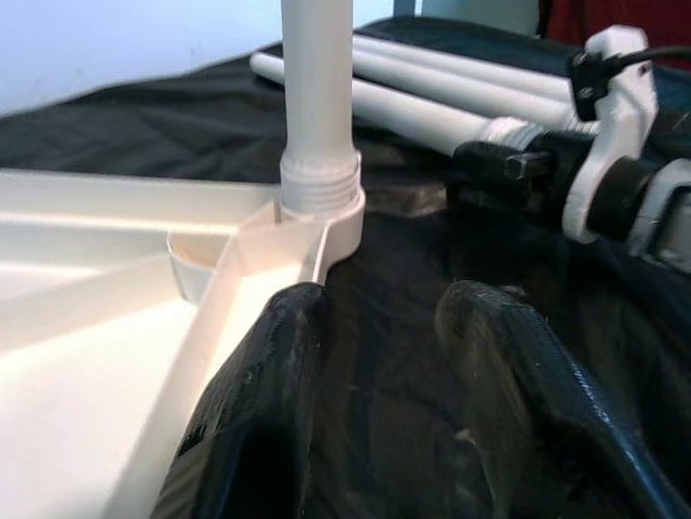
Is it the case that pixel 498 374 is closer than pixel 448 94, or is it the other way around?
pixel 498 374

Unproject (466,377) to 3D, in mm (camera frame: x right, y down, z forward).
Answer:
(23, 23, 84)

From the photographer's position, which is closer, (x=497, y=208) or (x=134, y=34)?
(x=497, y=208)

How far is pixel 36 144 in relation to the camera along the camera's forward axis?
1.244ft

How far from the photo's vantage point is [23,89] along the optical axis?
1.567 ft

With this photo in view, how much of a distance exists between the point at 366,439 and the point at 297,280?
90 mm

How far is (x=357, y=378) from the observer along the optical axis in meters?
0.22

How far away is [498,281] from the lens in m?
0.26

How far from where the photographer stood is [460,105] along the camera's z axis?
37.9 cm

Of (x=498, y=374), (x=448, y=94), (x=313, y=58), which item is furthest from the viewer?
(x=448, y=94)

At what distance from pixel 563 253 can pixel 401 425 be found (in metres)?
0.15

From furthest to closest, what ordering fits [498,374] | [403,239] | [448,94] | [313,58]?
[448,94]
[403,239]
[313,58]
[498,374]

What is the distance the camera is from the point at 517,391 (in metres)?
0.07

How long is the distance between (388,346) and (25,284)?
8.28 inches

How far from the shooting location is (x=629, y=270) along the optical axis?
0.842ft

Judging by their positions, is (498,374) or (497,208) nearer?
(498,374)

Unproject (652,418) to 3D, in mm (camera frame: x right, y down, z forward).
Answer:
(133, 70, 191)

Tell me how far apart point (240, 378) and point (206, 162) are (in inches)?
12.91

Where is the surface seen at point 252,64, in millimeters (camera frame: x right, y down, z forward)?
(-118, -235, 525)

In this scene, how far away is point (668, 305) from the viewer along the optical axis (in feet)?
0.77

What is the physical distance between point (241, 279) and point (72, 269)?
0.364 ft

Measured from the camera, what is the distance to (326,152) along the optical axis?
0.803 ft
